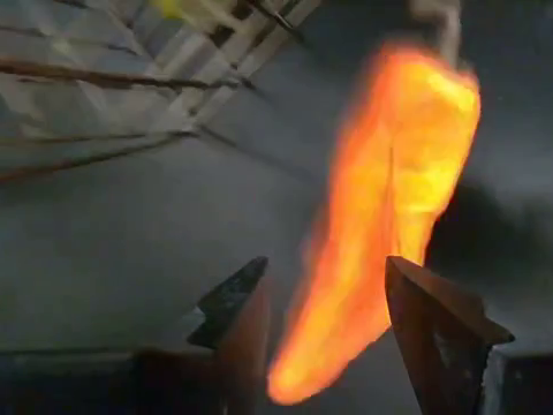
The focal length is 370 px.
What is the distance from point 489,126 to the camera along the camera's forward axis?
0.427 feet

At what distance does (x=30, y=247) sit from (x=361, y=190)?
219mm

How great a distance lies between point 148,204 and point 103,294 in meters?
0.065

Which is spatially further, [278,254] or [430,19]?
[278,254]

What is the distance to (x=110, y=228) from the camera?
0.211 meters

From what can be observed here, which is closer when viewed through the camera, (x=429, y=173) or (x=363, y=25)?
(x=429, y=173)

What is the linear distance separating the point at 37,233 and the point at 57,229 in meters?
0.018

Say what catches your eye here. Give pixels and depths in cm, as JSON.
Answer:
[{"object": "orange pepper", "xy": [396, 173], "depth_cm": 11.7}]

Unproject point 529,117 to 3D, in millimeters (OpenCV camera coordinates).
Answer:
(89, -32, 125)

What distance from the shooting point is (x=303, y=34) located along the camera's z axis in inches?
6.08

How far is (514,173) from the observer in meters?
0.128

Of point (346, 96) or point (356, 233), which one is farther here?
point (346, 96)

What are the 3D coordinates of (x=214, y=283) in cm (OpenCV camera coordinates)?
(-3.0, 3.7, 18.7)

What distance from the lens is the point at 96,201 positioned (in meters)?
0.213

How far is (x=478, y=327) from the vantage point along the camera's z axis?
2.43 inches

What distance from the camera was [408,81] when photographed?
0.112 metres

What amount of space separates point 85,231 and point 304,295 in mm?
135

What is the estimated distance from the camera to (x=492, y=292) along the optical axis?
0.135 m
